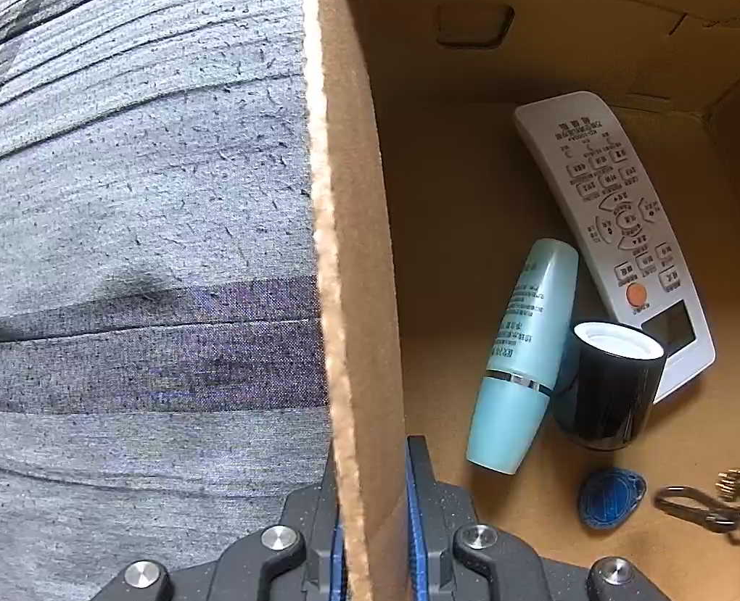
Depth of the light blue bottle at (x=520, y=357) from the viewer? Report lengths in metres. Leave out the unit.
0.146
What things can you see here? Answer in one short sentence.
There is a cardboard box, a white remote, a light blue tube-shaped bottle, a black cup-like object, a blue tag, a dark clasp and grey fabric.
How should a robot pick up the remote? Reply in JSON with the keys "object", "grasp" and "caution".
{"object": "white remote", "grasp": "close the jaws across its narrow sides", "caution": "avoid pressing the buttons or the screen, and mind the black object resting against it"}
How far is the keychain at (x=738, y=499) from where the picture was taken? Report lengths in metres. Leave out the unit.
0.152
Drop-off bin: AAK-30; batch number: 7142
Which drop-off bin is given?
Bin AAK-30
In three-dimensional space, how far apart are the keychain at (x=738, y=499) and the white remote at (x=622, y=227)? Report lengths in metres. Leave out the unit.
0.154
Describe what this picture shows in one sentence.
A gripper is at the wall of an open cardboard box that holds several small items, with grey striped fabric lying outside it.
